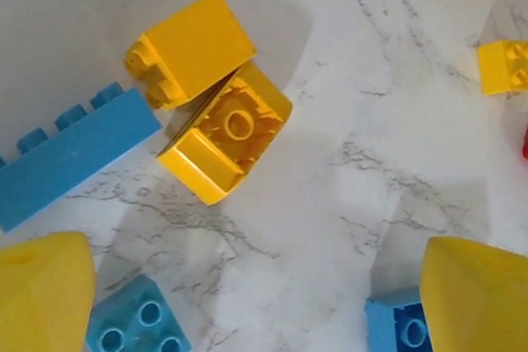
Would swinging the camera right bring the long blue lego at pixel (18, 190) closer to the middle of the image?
no
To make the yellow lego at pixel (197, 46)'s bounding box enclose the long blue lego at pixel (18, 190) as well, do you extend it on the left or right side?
left
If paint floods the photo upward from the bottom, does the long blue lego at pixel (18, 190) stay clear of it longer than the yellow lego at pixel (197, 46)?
no
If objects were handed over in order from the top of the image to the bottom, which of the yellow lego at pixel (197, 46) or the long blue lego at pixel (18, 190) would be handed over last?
the long blue lego
